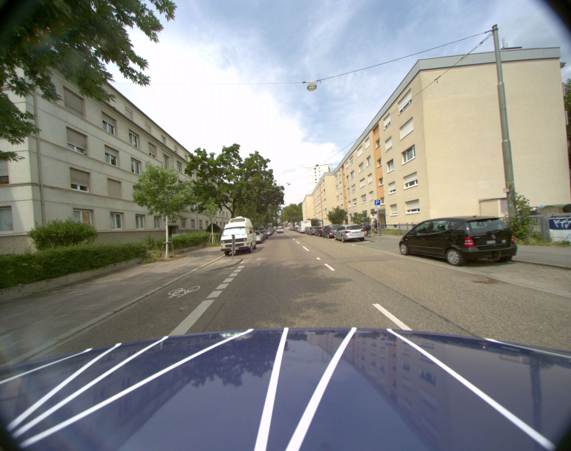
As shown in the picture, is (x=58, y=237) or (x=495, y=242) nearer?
(x=495, y=242)

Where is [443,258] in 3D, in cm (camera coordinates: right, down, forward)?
(540, 106, 692)

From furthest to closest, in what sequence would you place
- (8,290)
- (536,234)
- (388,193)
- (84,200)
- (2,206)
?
(388,193) → (84,200) → (2,206) → (536,234) → (8,290)

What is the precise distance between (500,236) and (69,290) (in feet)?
45.5

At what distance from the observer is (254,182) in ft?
81.0

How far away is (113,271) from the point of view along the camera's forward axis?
9.34 meters

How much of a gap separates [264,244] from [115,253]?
12766 millimetres

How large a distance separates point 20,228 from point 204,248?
11.4 m

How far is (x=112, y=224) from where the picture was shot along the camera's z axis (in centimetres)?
1834

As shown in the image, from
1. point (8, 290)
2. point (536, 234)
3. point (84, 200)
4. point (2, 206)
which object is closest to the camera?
point (8, 290)

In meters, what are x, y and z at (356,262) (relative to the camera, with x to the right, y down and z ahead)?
(2.90, 1.45, 8.30)

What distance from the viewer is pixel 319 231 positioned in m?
28.2

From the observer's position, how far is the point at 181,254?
15.6m

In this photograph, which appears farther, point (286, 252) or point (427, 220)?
point (427, 220)

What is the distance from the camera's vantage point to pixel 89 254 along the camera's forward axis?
8183 mm

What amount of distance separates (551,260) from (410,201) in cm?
1668

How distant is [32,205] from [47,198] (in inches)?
36.6

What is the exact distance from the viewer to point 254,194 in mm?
24803

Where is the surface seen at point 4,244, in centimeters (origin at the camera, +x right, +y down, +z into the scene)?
(-1732, 101, 1229)

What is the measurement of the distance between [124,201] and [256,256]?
16479 millimetres

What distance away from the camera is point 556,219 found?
9300 millimetres

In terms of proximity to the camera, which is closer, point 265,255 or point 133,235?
point 265,255

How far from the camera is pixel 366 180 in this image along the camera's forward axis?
3306 centimetres
